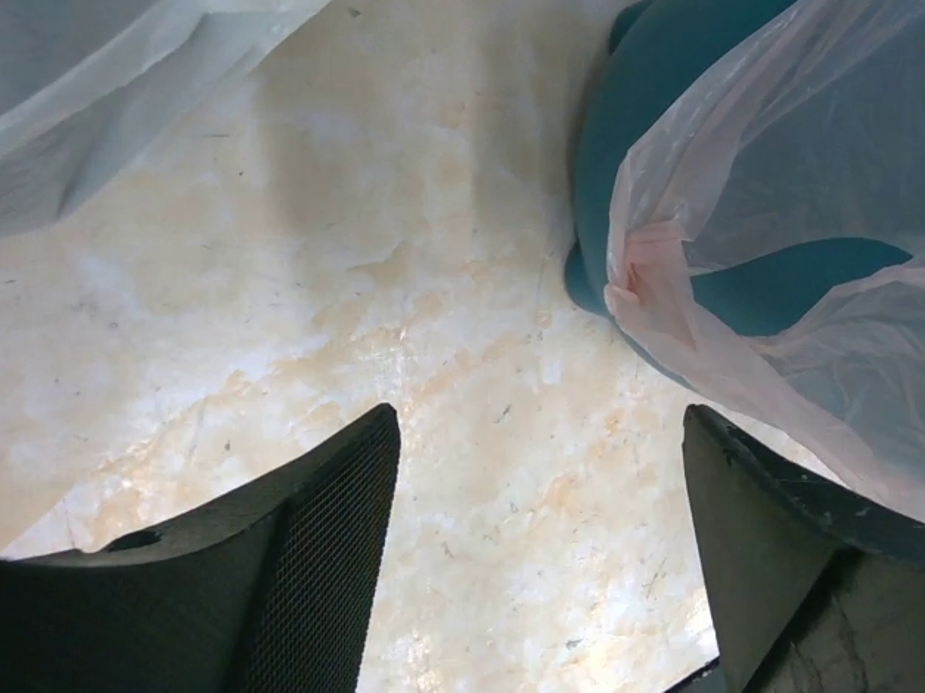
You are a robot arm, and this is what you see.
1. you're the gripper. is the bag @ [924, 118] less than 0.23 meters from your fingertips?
Yes.
